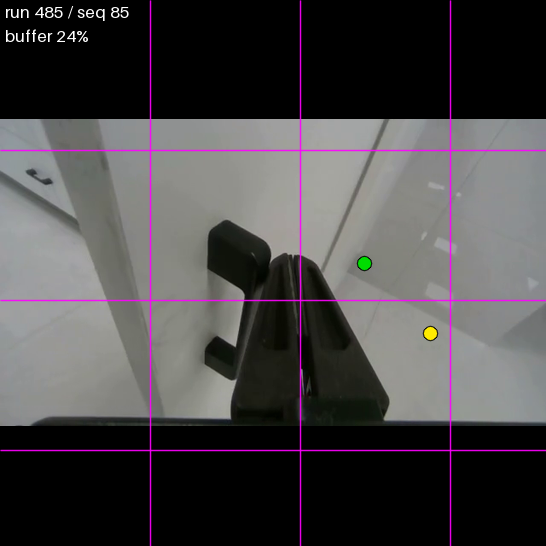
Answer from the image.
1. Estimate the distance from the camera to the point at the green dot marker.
The z-distance from the camera to the point at the green dot marker is 113.7cm.
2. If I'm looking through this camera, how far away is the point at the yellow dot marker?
The point at the yellow dot marker appears at a camera distance of 100.5cm.
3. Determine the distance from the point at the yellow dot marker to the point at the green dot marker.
The point at the yellow dot marker and the point at the green dot marker sit about 35.1cm from each other.
